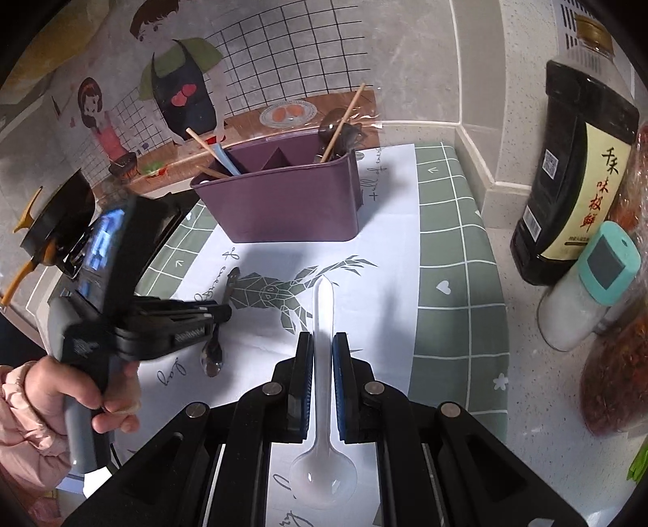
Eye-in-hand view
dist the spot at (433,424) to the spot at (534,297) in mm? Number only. 221
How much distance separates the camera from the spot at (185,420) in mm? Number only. 55
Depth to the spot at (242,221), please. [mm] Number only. 293
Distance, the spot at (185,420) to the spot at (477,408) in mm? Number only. 180
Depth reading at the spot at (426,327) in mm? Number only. 200
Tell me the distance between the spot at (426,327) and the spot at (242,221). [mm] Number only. 239
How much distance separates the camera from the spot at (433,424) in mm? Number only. 60
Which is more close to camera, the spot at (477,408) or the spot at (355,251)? spot at (477,408)
